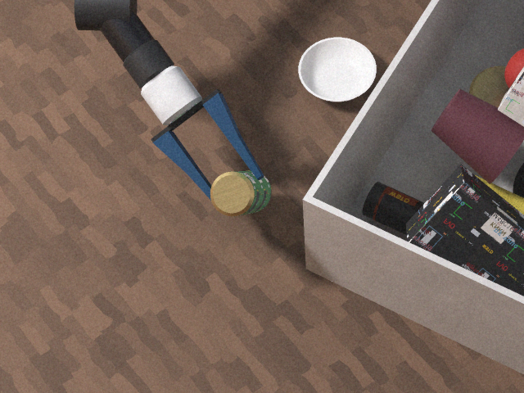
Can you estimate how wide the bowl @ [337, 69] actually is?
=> 0.10 meters.
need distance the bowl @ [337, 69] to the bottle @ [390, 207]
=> 0.25 meters.
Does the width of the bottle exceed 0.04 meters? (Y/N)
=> Y.
